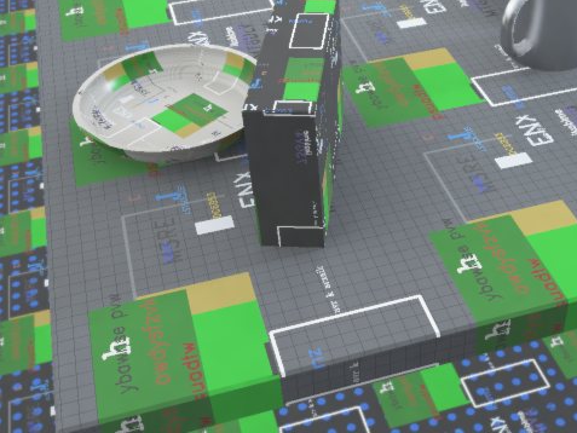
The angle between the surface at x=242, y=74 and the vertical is 38°.
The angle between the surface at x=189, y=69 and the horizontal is 46°.
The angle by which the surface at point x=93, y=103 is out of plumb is 37°.
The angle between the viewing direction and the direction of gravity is 50°.
